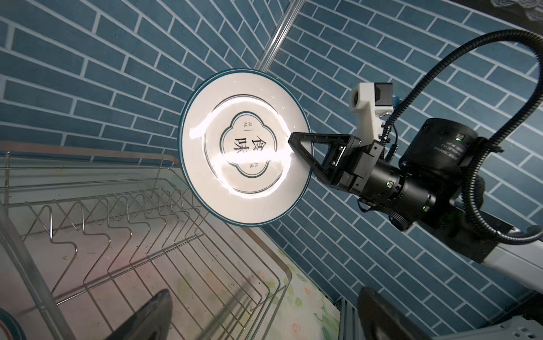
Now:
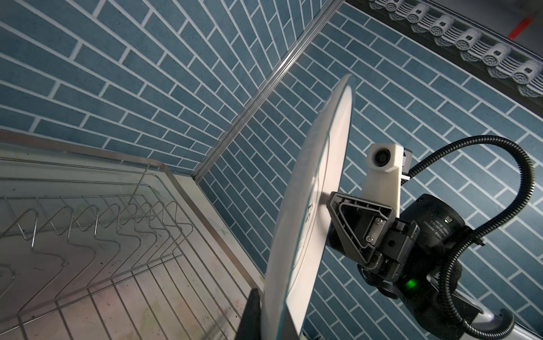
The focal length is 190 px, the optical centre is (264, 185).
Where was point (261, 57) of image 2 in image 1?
[250, 38]
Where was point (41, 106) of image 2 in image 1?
[65, 123]
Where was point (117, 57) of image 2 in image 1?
[119, 66]
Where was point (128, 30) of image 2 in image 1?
[124, 39]
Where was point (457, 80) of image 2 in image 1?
[456, 19]
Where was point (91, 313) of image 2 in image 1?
[136, 283]
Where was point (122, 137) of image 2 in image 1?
[136, 140]
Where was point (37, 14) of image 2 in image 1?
[48, 41]
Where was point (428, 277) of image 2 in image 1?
moved
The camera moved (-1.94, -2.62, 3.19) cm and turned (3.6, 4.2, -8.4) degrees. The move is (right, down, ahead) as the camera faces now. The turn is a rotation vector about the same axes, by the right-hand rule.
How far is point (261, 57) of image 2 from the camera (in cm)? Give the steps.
Match in image 1: (250, 38)
Lens distortion: small, but non-square pixels can throw off triangulation
Depth by eye: about 63.1 cm
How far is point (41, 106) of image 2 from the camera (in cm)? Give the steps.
Match in image 1: (65, 123)
Lens distortion: small
With the camera's turn undone = (65, 123) rotated by (-3.6, -4.2, 8.4) degrees = (50, 101)
Disparity in x = 50 - 41 = 9 px, too small to triangulate
Depth by eye: about 35.6 cm
